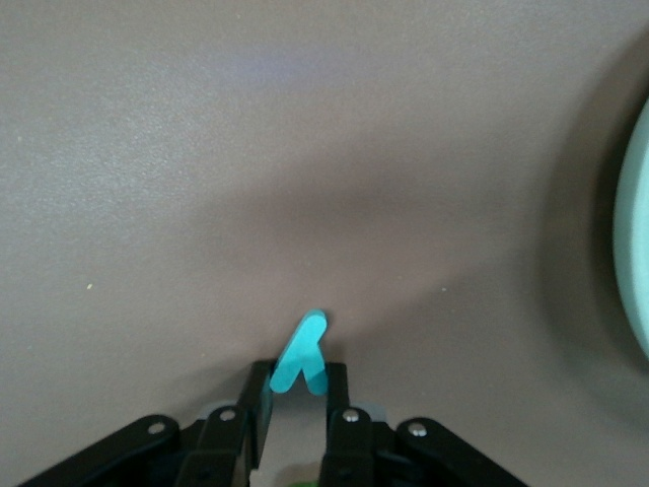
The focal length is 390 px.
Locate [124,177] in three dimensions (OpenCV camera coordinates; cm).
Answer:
(-7.3, -2.4, 14.0)

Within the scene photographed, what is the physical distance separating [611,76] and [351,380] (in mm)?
154

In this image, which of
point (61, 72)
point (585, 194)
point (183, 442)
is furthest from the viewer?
point (585, 194)

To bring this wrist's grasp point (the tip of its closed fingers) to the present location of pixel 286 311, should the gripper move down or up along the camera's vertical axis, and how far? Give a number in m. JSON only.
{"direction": "up", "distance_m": 0.034}

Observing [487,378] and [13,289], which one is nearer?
[13,289]

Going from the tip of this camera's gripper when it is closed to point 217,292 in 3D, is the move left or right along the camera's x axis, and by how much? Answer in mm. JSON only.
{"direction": "left", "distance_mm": 31}

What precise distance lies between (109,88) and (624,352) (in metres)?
0.228

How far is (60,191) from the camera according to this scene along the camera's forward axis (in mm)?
139

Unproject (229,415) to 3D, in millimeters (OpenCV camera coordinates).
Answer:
(-29, 51, 118)

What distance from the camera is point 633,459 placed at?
0.175 metres

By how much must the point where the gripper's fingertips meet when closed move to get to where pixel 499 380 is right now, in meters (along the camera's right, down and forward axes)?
(0.084, -0.002, 0.001)

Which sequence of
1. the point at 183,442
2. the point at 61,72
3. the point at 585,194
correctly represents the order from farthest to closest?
the point at 585,194, the point at 61,72, the point at 183,442

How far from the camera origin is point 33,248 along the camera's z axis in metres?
0.141

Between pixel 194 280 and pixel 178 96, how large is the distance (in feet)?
0.218

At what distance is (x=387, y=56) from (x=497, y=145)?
5.3 centimetres

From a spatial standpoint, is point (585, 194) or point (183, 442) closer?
point (183, 442)

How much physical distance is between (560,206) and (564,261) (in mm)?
22

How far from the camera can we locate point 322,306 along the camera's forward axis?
0.154 metres

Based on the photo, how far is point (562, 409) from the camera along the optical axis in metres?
0.169

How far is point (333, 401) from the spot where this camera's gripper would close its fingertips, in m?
0.038

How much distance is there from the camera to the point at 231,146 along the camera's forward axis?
141 mm

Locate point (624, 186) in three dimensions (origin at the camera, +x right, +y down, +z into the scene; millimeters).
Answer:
(102, -20, 133)

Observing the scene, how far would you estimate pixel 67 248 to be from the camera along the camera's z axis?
0.142 metres

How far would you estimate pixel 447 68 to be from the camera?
5.61 inches

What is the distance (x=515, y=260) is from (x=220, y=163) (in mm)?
120

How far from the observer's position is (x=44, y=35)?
131 millimetres
